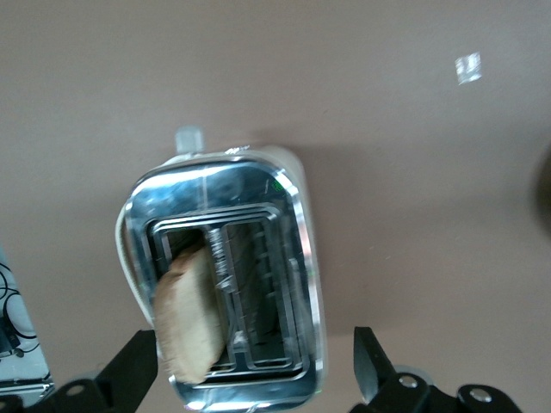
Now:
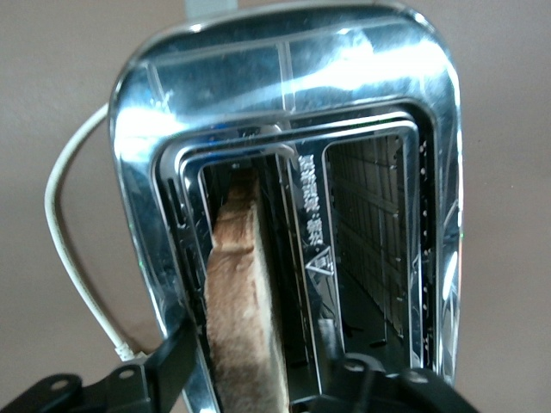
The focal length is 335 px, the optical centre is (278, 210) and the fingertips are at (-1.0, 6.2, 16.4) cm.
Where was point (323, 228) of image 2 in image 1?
[227, 265]
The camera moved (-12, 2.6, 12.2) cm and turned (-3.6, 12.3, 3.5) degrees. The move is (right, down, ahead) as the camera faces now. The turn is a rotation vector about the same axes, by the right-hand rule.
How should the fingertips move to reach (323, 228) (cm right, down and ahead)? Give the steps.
In image 1: (227, 265)
Lens distortion: small
Corrected for the turn = (227, 265) rotated by (3.6, -12.3, -3.5) degrees = (154, 251)
Shift in x = 154 - 323 = -169 px
Pixels from centre = 154 - 278 = -124 px
Depth = (focal length * move right - pixels from centre * move ahead) / shift = (335 * (-12) - (-124) * 12.2) / (-169) = (-4020 - (-1512.8)) / (-169) = -2507.2 / (-169) = 14.8 cm
Right of the camera = (x - centre x) * depth / focal length = (323 - 278) * 14.8 / 335 = 2.0 cm
Down from the camera = (y - centre y) * depth / focal length = (228 - 210) * 14.8 / 335 = 0.8 cm
From the fingertips = (right, down, depth) - fingertips = (2.0, 0.8, 14.8) - (-1.0, 6.2, 16.4) = (3.0, -5.4, -1.6) cm
Would closing now pinch that exact spot? no
